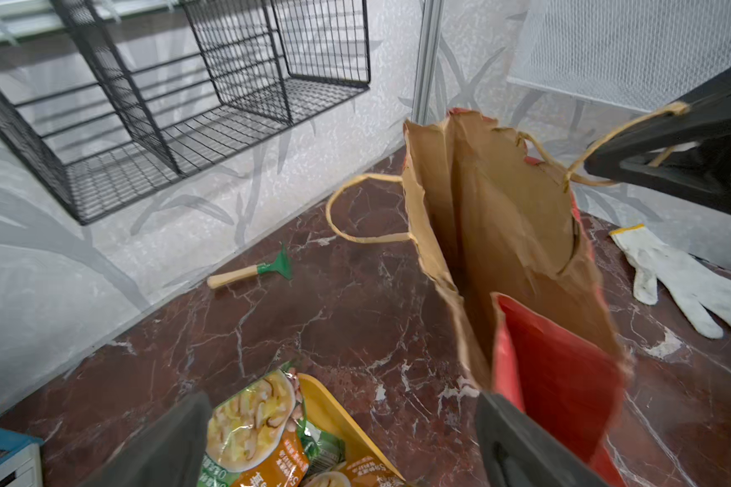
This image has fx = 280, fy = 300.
[INFO] hand lateral shift for the yellow tray at <327, 413>: left by 0.7 inches
[INFO] gripper line-up move for the packet at <360, 481>: right by 0.7 inches, down by 8.3 inches
[INFO] up/down move to align with the yellow tray at <327, 413> (tool frame): down by 9.7 inches
